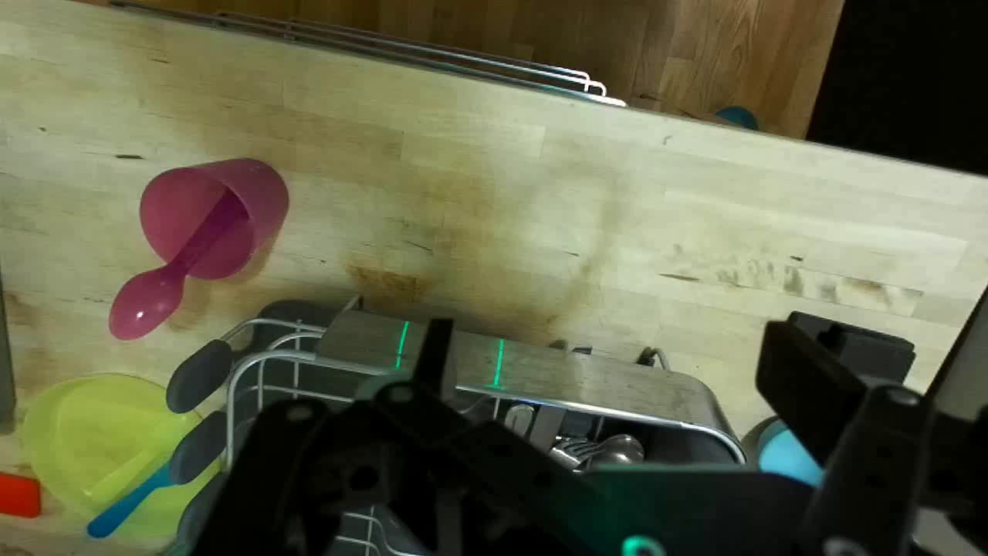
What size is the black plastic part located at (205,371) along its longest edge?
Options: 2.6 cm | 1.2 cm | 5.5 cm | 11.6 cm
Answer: 5.5 cm
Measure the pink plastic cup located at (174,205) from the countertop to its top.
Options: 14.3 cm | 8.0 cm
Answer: 8.0 cm
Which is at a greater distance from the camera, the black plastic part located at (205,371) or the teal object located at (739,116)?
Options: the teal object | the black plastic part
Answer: the teal object
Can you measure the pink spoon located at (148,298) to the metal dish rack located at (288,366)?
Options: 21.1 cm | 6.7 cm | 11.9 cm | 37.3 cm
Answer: 11.9 cm
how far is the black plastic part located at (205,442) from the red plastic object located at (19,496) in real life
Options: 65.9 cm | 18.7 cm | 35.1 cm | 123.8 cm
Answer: 35.1 cm
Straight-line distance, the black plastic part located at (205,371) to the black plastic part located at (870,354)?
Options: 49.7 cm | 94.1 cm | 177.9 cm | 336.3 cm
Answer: 49.7 cm
